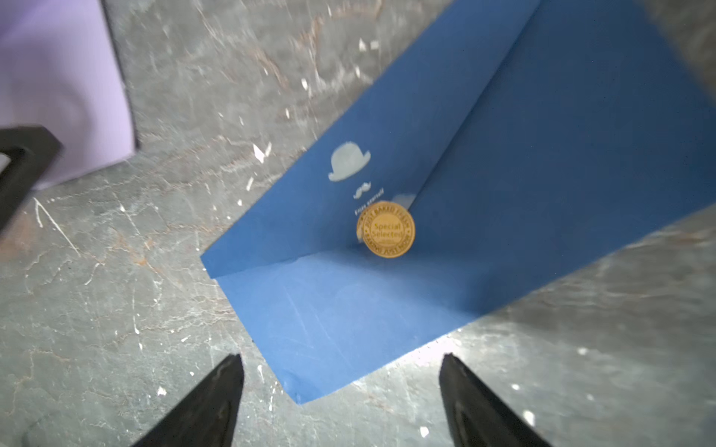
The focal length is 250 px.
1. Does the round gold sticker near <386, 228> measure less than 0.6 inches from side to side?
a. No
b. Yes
a
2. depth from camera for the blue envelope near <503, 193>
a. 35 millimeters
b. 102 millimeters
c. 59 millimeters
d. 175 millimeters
b
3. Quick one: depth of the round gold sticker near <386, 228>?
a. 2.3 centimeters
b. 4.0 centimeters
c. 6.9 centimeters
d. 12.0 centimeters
d
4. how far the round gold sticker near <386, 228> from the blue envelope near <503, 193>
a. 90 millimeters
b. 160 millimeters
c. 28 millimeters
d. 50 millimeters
d
